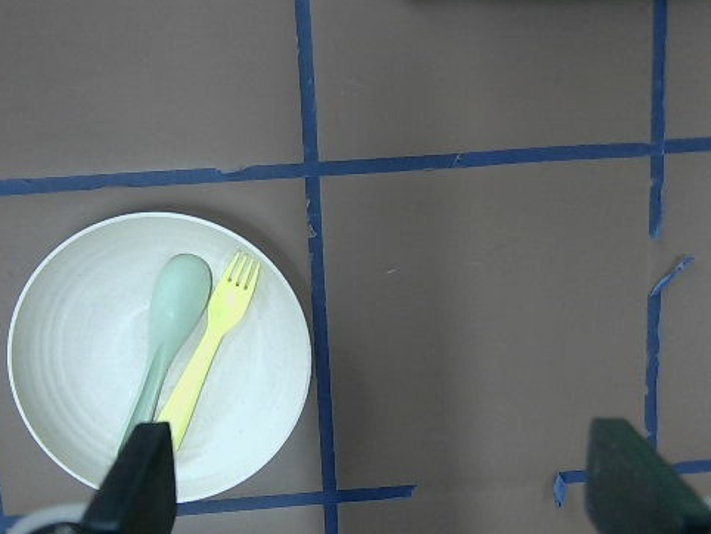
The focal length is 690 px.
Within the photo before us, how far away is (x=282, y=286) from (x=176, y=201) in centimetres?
9.2

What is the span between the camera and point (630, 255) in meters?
0.493

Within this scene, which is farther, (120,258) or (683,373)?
(683,373)

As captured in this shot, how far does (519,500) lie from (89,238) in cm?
35.9

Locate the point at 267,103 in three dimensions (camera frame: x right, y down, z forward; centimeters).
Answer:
(-5.8, -10.8, 45.5)

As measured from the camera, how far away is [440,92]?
463 mm

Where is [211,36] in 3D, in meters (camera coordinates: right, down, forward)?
(-0.093, -0.150, 0.445)

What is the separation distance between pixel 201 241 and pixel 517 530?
31.5cm

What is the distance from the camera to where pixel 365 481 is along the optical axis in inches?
19.77

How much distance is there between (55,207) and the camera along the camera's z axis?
1.490 feet

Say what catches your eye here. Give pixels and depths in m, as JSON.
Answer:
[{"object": "plate", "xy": [81, 326], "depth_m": 0.464}]

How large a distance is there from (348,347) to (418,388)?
5.8 cm

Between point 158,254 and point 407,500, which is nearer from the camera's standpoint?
point 158,254

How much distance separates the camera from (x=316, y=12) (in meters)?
0.448

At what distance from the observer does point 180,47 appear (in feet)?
1.457

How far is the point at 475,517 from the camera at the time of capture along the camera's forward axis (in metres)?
0.513

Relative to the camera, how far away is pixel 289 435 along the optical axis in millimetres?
493

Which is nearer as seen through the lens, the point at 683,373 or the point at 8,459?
the point at 8,459
